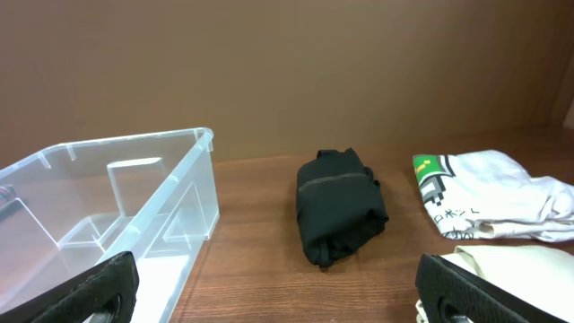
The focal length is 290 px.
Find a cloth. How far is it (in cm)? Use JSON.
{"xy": [342, 213], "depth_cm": 32.0}
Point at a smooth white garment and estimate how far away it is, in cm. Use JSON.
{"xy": [529, 270], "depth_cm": 22.4}
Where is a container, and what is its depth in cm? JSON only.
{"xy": [114, 194], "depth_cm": 47.3}
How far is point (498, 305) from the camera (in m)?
0.062
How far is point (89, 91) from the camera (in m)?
0.585
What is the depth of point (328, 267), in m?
0.332
